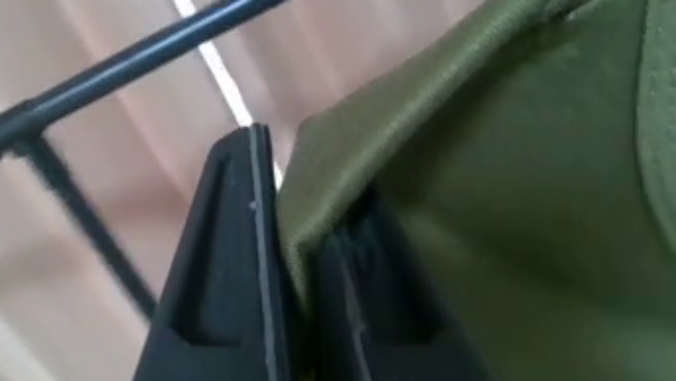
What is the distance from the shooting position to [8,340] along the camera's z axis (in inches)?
31.61

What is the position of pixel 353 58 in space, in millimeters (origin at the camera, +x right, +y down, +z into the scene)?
(13, -147, 722)

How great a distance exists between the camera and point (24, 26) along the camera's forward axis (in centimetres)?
63.3

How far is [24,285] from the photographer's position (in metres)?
0.771

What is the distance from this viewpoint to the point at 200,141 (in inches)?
28.92

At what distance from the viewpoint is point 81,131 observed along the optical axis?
70.2cm

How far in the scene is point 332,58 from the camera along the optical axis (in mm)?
717

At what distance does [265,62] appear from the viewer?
26.98 inches

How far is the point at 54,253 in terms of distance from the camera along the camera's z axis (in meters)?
0.777

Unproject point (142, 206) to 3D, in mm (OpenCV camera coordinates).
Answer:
(-245, 20, 773)

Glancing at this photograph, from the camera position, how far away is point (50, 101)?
41.3 centimetres
